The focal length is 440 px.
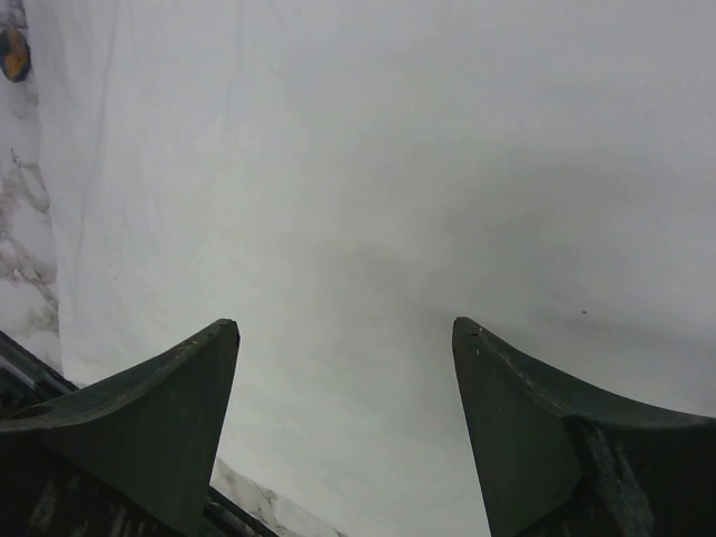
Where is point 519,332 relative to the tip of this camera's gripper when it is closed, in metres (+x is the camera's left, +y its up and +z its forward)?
(-0.073, -0.007, 0.036)

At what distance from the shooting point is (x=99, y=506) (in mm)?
71

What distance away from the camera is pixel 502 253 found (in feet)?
0.601

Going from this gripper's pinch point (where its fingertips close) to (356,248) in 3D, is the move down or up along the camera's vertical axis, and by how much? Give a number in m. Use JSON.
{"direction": "up", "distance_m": 0.031}

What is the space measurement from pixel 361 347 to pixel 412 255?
5.9cm

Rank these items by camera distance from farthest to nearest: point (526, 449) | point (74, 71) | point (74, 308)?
point (74, 308) → point (74, 71) → point (526, 449)

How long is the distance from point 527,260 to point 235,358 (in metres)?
0.119

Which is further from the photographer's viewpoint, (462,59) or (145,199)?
(145,199)

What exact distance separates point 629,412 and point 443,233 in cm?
13.3

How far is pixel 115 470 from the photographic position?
0.075 m

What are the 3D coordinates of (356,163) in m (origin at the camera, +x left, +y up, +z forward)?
(0.002, 0.052, 0.213)

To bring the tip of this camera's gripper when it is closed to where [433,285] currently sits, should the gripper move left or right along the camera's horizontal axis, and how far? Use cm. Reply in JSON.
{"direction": "right", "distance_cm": 3.9}

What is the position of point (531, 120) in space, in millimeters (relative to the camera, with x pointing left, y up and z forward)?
(-66, 58, 168)

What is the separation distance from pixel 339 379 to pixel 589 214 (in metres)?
0.150

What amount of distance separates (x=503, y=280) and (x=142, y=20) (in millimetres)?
277

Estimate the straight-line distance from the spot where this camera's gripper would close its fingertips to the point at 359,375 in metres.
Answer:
0.094

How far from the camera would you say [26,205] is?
0.424 m

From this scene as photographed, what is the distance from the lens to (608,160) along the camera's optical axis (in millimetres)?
157

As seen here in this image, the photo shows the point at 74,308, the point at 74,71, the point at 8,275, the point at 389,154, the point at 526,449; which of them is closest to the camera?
the point at 526,449

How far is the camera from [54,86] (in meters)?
0.353

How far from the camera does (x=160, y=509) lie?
0.092m

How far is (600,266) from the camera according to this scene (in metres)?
0.165

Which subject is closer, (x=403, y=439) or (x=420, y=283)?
(x=420, y=283)

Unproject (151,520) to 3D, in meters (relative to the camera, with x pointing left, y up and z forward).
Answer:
(0.042, -0.051, 0.088)

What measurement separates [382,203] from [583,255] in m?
0.090

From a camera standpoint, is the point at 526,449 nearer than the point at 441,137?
Yes

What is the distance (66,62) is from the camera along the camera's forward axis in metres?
0.336
